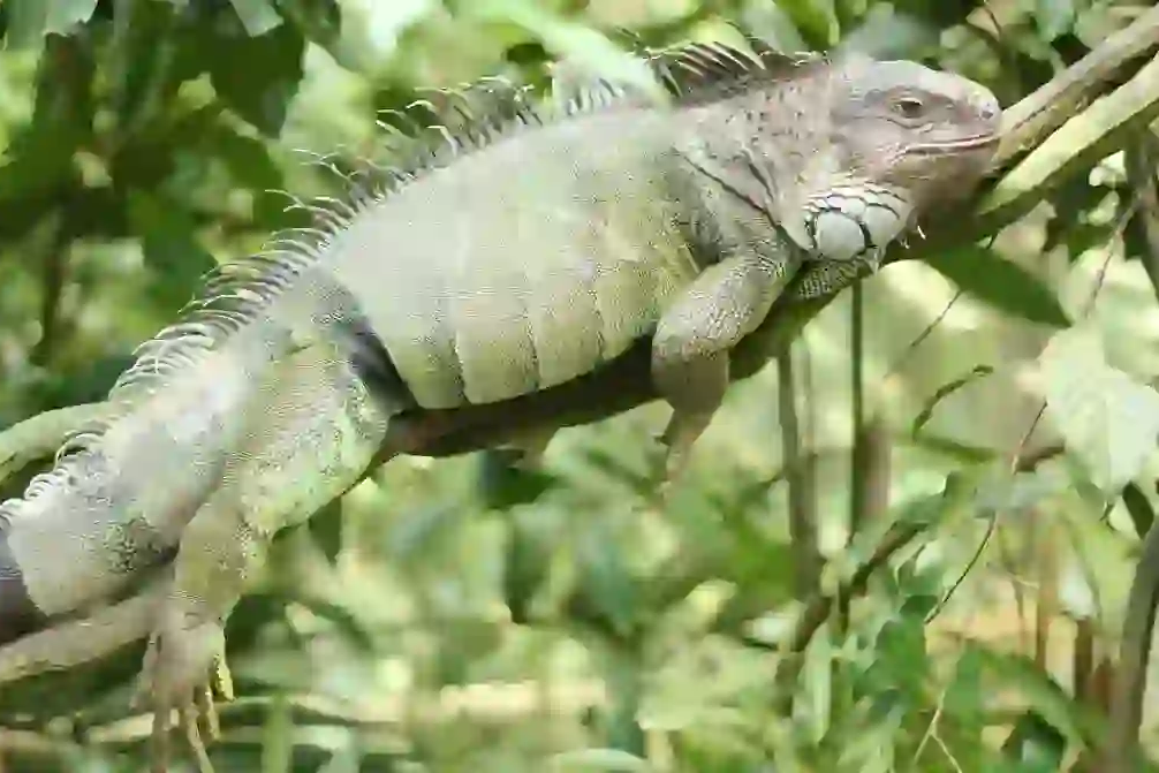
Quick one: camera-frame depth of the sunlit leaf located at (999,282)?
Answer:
0.967m
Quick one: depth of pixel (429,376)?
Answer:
0.785m
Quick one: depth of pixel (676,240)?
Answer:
0.824m
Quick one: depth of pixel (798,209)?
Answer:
0.816m
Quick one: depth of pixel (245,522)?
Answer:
0.750m
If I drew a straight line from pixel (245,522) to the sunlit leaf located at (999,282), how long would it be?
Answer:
0.437m
